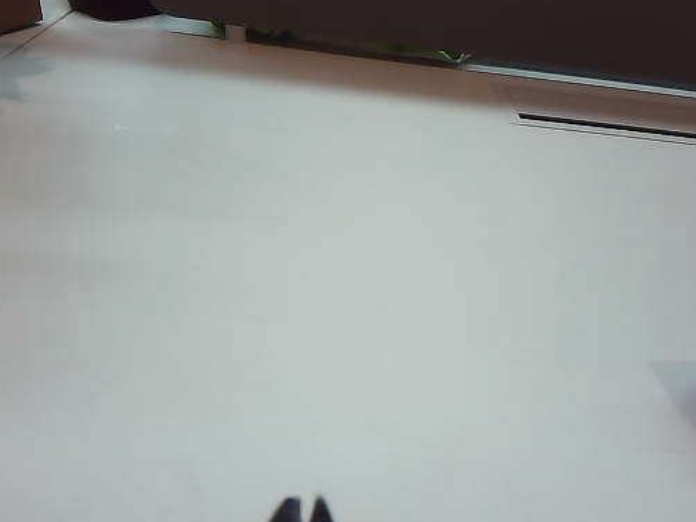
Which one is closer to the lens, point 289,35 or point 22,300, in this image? Point 22,300.
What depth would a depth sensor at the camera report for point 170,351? 334 millimeters.
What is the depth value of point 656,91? 784 millimeters.
